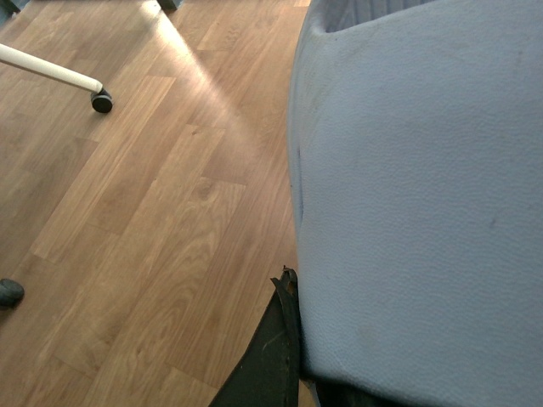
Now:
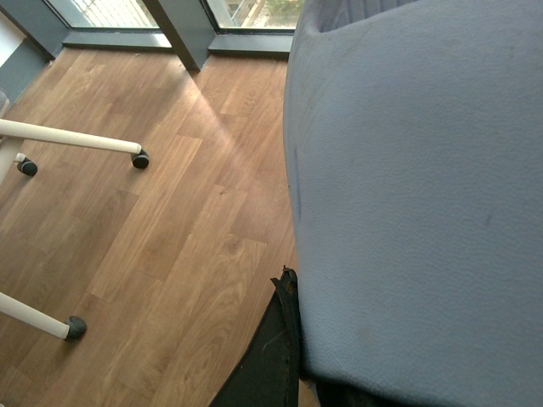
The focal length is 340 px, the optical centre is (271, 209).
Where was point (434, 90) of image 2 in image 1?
moved
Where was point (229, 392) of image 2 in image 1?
on the gripper
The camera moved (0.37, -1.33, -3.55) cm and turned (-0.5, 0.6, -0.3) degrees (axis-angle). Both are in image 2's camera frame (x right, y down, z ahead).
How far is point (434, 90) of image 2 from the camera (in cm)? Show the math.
In image 1: it moved, so can't triangulate
Depth by eye ≈ 6.5 cm
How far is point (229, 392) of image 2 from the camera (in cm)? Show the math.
In image 1: it moves with the camera, so can't triangulate
Depth by eye ≈ 6.0 cm
